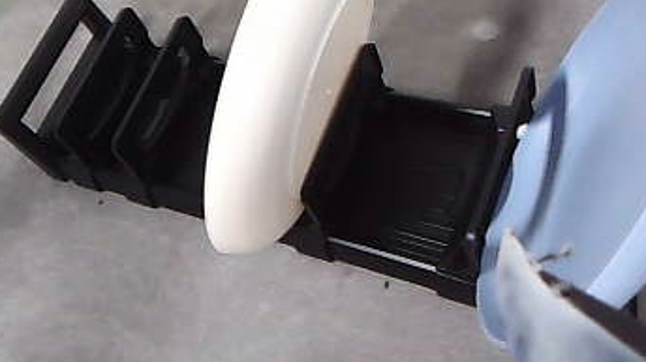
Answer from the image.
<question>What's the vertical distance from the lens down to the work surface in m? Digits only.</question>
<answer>0.465</answer>
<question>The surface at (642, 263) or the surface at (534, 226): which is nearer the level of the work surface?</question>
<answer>surface at (534, 226)</answer>
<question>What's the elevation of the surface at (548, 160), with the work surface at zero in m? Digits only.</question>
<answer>0.019</answer>
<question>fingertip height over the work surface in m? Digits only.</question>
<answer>0.349</answer>
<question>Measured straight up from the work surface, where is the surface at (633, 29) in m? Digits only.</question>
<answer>0.081</answer>
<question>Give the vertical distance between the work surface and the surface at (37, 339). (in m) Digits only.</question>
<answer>0.000</answer>
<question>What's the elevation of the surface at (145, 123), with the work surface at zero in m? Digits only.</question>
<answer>0.047</answer>
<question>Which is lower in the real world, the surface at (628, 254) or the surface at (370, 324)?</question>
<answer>surface at (370, 324)</answer>
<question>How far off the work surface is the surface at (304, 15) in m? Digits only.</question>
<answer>0.181</answer>
